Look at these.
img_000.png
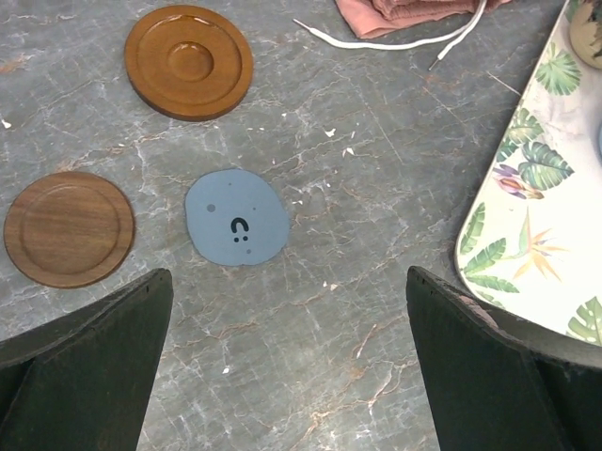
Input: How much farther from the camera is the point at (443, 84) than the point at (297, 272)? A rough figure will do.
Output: I'd say 9 cm.
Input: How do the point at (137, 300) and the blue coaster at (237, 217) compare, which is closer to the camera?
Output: The point at (137, 300) is nearer.
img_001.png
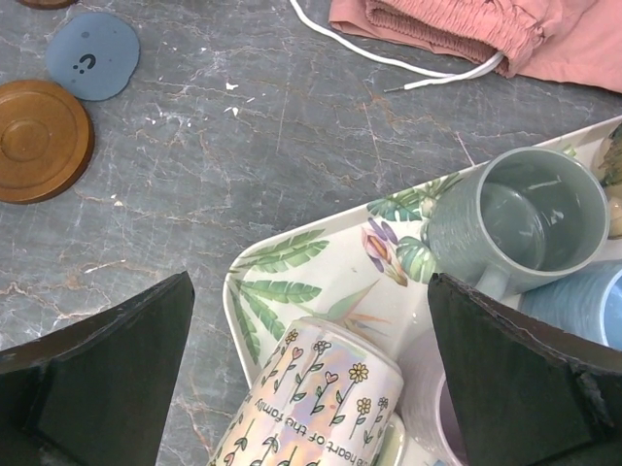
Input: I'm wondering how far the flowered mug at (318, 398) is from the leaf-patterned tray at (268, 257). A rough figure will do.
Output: 14 cm or so.
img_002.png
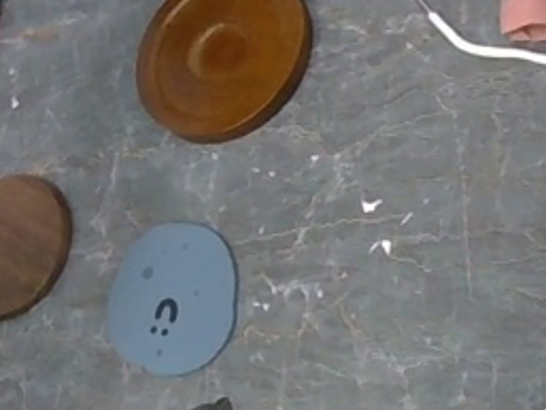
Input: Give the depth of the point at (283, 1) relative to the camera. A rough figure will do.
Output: Maybe 54 cm.
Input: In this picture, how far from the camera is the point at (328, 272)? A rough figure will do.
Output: That's 48 cm.
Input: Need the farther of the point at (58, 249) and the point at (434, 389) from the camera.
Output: Probably the point at (58, 249).
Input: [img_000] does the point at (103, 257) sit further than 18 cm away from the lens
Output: Yes.
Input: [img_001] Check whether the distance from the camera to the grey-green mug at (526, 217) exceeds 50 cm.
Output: No.
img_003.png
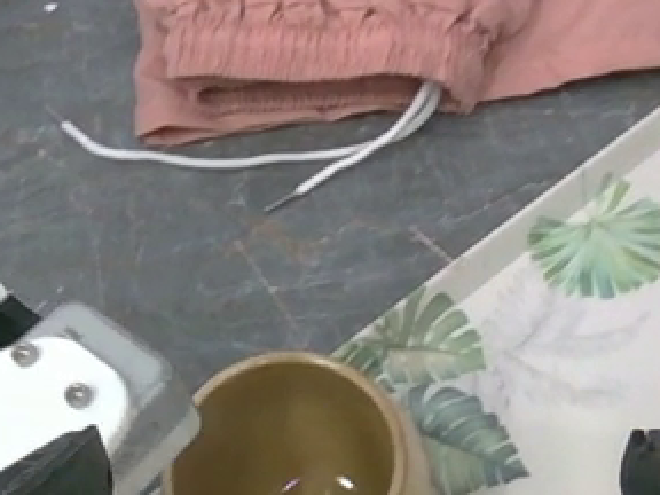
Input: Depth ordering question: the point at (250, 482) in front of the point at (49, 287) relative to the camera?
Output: Yes.
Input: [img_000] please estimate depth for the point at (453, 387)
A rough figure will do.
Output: Maybe 11 cm.
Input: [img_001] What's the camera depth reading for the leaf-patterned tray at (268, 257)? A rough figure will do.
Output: It's roughly 34 cm from the lens.
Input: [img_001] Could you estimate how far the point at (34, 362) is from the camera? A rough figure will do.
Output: The point at (34, 362) sits about 7 cm away.
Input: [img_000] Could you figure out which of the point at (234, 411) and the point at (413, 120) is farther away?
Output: The point at (413, 120) is further away.
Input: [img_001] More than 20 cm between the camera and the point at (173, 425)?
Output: Yes.
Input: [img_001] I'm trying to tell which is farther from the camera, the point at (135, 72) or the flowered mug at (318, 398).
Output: I think the point at (135, 72).
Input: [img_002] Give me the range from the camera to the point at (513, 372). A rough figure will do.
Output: Approximately 41 cm.
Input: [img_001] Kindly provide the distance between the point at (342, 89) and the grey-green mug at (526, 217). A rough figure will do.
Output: ~20 cm
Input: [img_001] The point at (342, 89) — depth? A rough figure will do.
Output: The point at (342, 89) sits about 39 cm away.
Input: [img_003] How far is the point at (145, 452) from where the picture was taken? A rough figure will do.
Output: Close to 24 cm.
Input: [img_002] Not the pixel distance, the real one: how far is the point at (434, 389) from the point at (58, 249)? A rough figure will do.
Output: My estimate is 25 cm.
